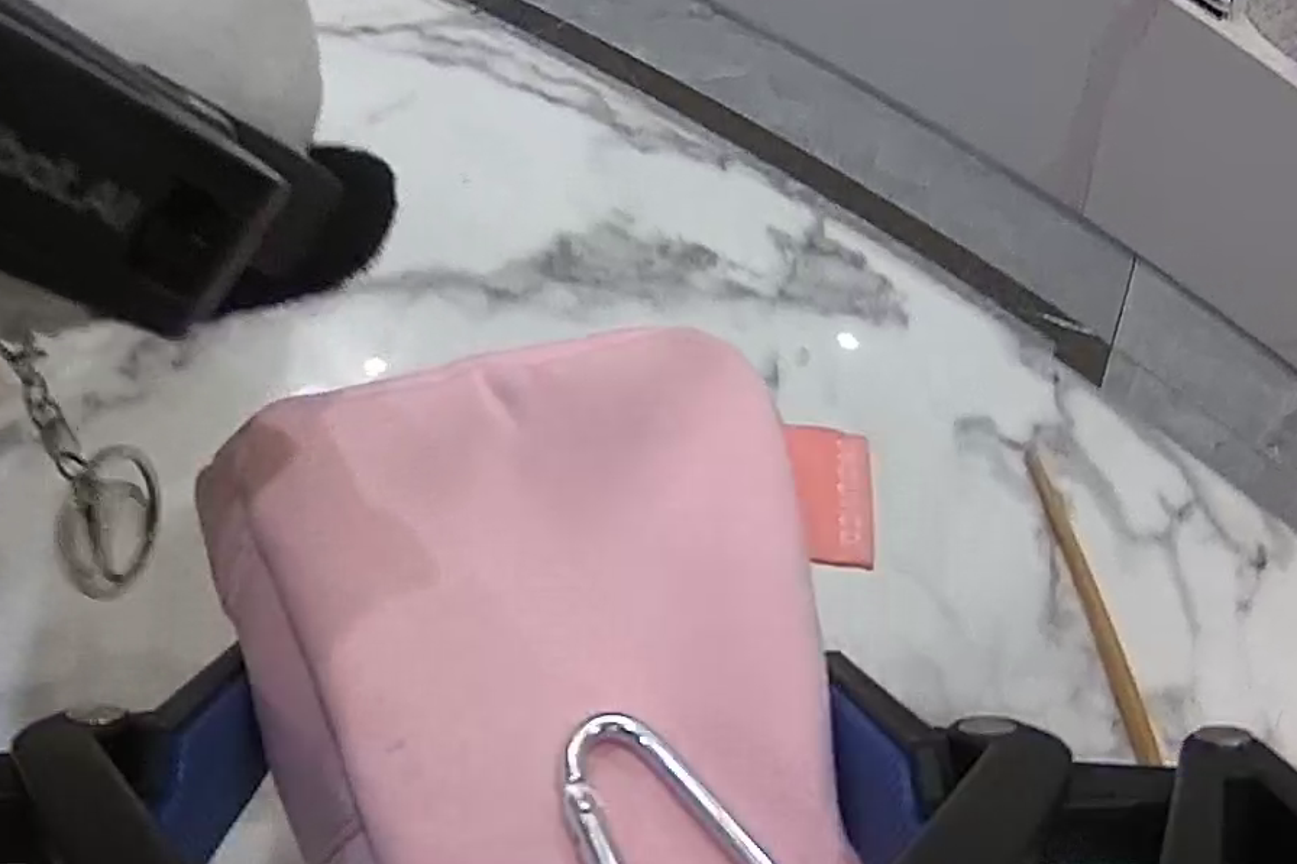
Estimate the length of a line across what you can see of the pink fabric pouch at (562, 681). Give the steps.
Real size ≈ 6.5 cm
Endpoints: (263, 736), (819, 635)
Size in the image = √((819 − 263)² + (736 − 635)²) = 565 px
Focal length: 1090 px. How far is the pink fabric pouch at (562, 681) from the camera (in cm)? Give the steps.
Depth = focal length × real size ÷ size in the image = 1090 × 6.5 ÷ 565 = 12.5 cm
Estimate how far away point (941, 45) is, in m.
1.158
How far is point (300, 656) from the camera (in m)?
0.115
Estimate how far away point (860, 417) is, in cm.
34.3
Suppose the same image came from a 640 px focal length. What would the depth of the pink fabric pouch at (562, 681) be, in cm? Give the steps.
Depth = focal length × real size ÷ size in the image = 640 × 6.5 ÷ 565 = 7.4 cm
